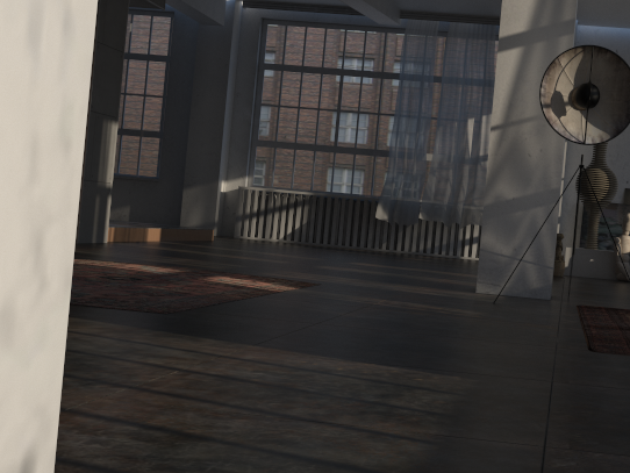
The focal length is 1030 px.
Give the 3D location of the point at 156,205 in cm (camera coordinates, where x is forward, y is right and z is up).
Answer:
(1819, -267, 54)

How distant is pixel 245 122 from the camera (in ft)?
58.4

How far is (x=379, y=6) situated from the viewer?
15.2m

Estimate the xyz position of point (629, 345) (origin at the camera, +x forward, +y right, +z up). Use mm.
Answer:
(4782, 1498, -526)

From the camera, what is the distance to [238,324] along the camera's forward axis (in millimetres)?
4516

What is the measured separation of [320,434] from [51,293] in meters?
2.04

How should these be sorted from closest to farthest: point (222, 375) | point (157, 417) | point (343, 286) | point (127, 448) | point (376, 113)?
point (127, 448) < point (157, 417) < point (222, 375) < point (343, 286) < point (376, 113)

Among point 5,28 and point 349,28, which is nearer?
point 5,28

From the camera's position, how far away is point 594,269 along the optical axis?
42.8 ft

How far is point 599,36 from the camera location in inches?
644

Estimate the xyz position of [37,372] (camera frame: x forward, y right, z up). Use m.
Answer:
(0.39, -0.10, -0.05)

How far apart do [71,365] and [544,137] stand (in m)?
5.48

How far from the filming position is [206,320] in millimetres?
4603

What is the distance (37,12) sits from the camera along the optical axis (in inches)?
14.4

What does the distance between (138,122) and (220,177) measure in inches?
72.0

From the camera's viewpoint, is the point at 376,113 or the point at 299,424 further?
the point at 376,113

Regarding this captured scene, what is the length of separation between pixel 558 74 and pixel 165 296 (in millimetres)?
3494

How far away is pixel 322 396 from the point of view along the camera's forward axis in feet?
9.44

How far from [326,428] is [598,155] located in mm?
11611

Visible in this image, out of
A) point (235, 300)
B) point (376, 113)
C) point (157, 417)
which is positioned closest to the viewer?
point (157, 417)

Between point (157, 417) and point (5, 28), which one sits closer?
point (5, 28)

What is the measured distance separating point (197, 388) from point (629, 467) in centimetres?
121

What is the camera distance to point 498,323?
18.0 ft
